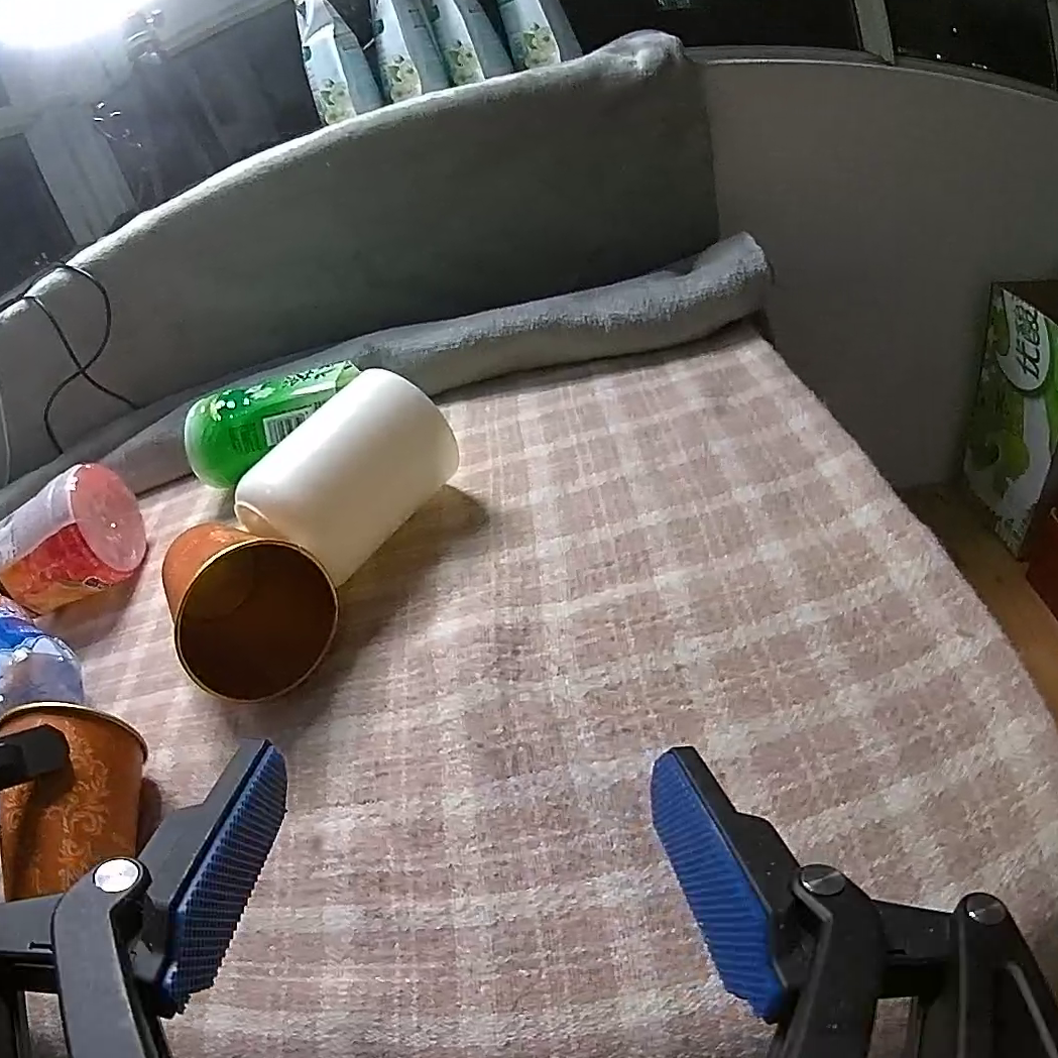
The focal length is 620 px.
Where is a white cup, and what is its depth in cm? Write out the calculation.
Position in the image: (377, 448)
Edge pixels: (300, 426), (398, 526)
Apparent size = √((398 − 300)² + (526 − 426)²) = 140 px
Physical size ≈ 6.8 cm
Depth = focal length × physical size / apparent size = 620 × 6.8 / 140 = 30.1 cm
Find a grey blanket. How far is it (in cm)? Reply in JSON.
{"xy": [669, 307], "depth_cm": 34.8}
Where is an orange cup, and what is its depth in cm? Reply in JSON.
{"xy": [64, 821], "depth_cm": 18.9}
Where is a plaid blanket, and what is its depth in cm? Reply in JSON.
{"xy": [658, 553], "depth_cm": 26.1}
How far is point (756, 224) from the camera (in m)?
0.361
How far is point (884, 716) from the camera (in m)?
0.175
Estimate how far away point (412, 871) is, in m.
0.196
